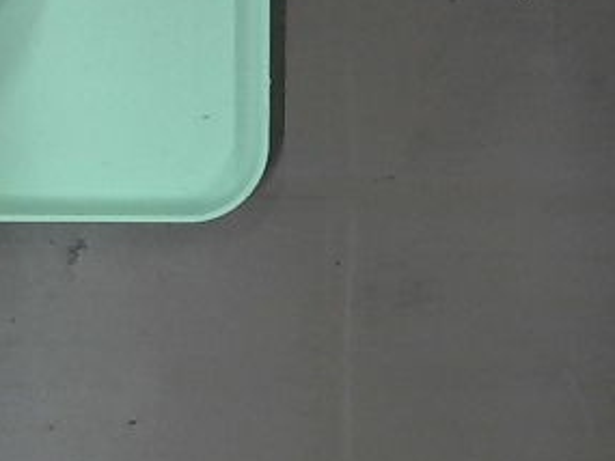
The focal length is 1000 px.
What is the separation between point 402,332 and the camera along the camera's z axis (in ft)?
1.480

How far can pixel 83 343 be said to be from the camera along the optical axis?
0.441m

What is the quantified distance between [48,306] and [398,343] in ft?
0.512

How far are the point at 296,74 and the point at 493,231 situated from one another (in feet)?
0.363

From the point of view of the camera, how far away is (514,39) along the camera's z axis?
434 mm

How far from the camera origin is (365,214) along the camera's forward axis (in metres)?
0.441

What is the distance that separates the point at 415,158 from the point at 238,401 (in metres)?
0.134

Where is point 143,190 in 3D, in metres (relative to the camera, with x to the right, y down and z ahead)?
(-0.071, -0.017, 0.431)

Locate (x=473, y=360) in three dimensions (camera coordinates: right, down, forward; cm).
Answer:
(7.4, 5.9, 45.6)

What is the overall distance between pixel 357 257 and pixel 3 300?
0.157 m

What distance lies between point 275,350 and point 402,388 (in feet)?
0.197

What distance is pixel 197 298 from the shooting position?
441mm

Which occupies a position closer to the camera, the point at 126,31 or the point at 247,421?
the point at 126,31

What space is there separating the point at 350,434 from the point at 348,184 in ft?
0.374

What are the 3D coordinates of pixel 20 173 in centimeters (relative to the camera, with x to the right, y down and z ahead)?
(-12.4, -2.5, 42.5)

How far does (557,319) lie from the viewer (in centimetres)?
45.6

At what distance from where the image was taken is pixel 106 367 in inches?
17.45

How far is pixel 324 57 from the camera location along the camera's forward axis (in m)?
0.429

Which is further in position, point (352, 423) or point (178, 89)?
point (352, 423)

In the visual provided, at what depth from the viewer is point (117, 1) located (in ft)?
1.370
